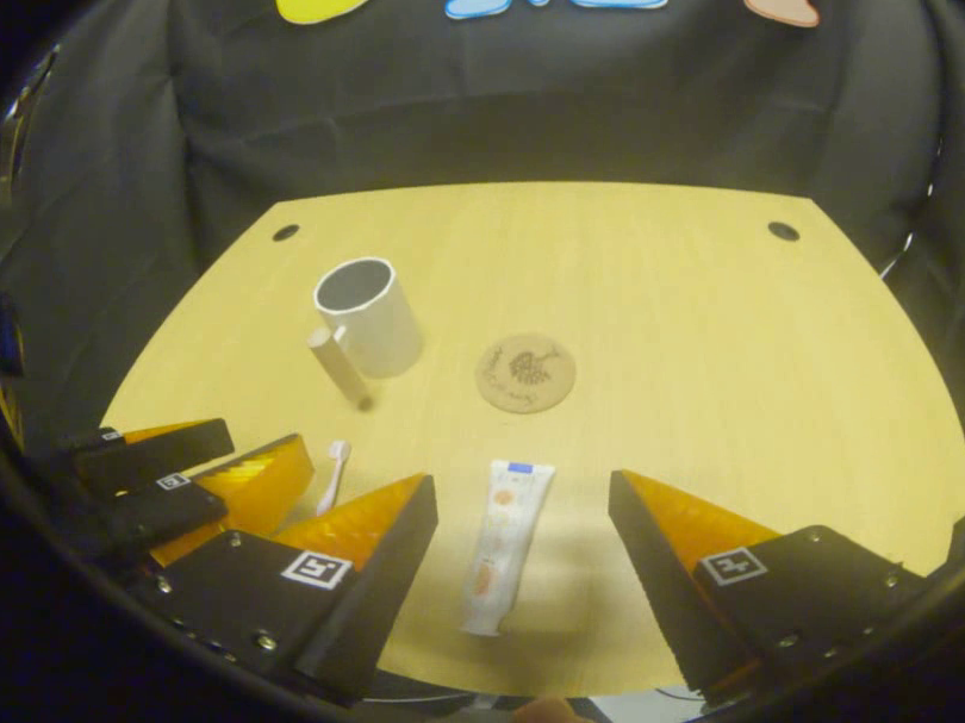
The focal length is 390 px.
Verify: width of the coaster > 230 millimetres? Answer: no
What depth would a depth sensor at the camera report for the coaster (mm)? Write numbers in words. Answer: three hundred fifty-six millimetres
